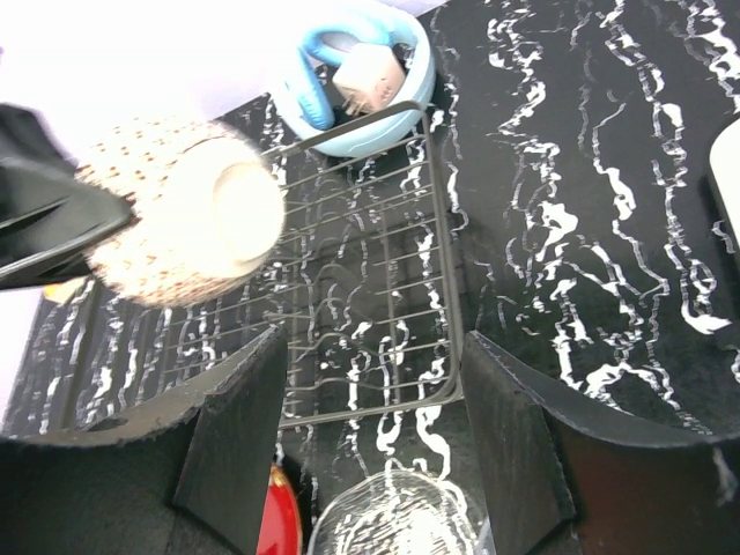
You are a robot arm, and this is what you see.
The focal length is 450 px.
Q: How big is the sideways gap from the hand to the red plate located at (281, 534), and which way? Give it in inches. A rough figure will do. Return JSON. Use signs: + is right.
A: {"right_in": -3}
